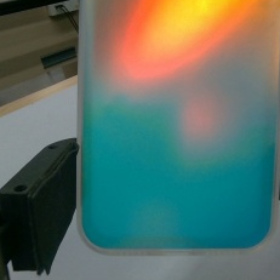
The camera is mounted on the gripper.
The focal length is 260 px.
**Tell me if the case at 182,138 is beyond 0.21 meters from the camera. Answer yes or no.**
no

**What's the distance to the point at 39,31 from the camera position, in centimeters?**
135.0

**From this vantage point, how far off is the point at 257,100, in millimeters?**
90

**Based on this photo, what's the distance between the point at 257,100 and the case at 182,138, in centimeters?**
3.0

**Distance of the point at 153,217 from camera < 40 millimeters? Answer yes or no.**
no

